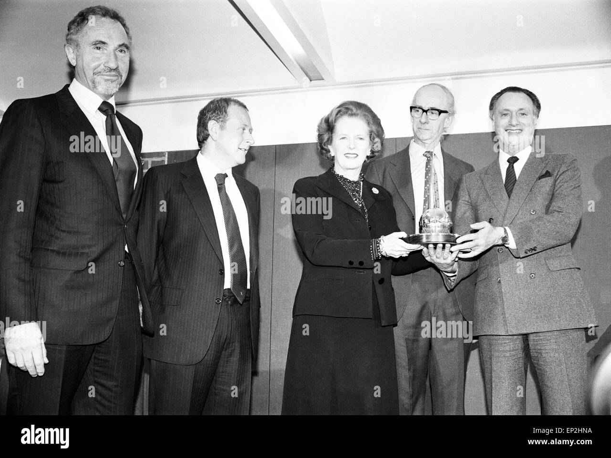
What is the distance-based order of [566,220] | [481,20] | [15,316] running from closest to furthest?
[15,316], [566,220], [481,20]

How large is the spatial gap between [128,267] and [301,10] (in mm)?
1718

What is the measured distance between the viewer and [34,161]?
2.15 m

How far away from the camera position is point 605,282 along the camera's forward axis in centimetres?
317

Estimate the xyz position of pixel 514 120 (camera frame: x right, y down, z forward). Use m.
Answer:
(0.95, -0.50, 2.64)

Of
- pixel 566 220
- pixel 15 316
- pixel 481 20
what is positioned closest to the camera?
pixel 15 316

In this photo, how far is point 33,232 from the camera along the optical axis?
2179 mm

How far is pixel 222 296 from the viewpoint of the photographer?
2.43 meters

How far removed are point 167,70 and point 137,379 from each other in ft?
7.04

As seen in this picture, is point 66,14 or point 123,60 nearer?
point 123,60

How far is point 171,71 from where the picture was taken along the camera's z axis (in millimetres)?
3744

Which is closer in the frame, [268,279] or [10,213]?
[10,213]

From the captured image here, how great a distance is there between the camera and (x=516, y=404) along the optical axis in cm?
236

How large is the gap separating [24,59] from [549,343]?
3.46 meters

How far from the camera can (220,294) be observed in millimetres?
2424

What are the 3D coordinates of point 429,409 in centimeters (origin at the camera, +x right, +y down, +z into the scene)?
(60, 88, 280)

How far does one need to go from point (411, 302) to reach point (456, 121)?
1.36m

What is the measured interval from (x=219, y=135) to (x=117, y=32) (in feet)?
2.03

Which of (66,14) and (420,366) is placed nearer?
(420,366)

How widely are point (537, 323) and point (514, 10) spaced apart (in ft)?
6.00

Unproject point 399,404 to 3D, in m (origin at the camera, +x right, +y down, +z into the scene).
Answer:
(0.41, 0.76, 2.50)

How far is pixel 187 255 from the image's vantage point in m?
2.49

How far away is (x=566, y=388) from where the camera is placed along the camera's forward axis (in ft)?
7.50
